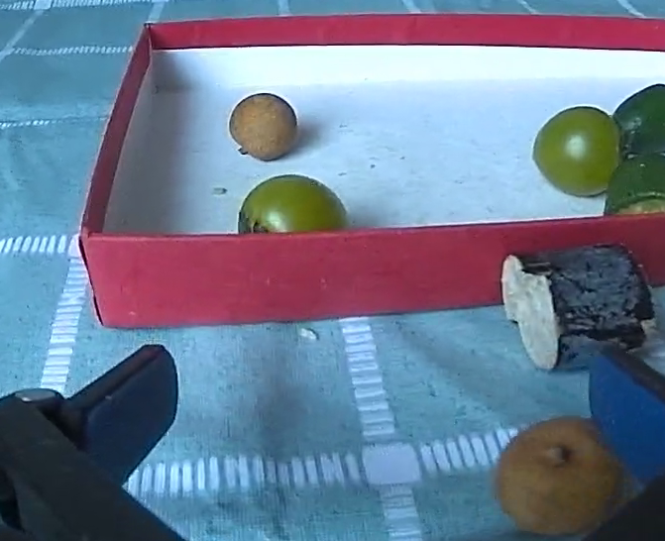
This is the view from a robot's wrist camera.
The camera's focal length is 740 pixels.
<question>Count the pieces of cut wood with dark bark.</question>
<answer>Just one.</answer>
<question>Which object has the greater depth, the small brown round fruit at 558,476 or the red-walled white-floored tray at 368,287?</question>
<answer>red-walled white-floored tray</answer>
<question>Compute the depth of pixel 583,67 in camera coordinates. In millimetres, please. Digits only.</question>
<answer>375</answer>
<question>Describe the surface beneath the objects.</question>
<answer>It is a blue-green cloth with white stripes woven in a grid pattern.</answer>
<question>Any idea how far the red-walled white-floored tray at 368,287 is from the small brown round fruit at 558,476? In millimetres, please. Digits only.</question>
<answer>85</answer>
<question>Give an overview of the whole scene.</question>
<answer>A shallow red box with a white interior holds a brown round fruit and several green, rounded fruits. In front of it, a short piece of dark-barked wood and another brown round fruit lie on a patterned cloth. The dark and blue jaws of a gripper reach in from the lower left and right.</answer>
